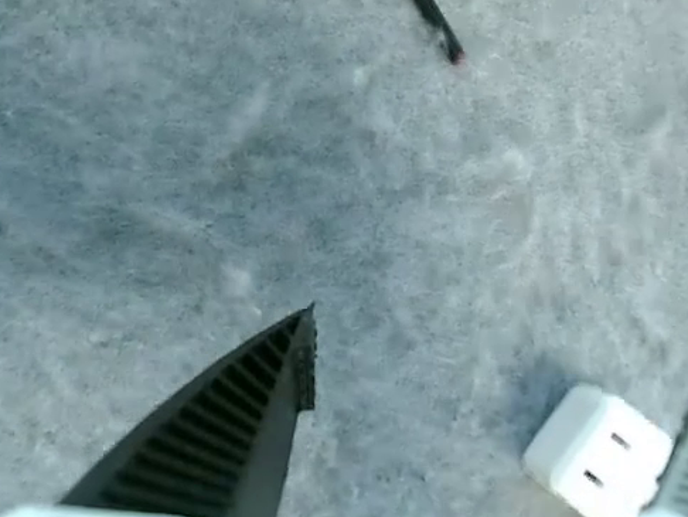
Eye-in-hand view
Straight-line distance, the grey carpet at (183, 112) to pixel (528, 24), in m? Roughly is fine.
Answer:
The distance is about 0.12 m.
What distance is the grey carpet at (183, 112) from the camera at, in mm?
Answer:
About 211 mm from the camera.
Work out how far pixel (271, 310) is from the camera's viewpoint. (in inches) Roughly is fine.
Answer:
Its depth is about 8 in.
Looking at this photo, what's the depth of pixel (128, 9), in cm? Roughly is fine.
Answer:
20 cm or so.
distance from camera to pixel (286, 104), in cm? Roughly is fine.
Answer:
Roughly 22 cm.
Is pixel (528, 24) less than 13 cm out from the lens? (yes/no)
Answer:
No
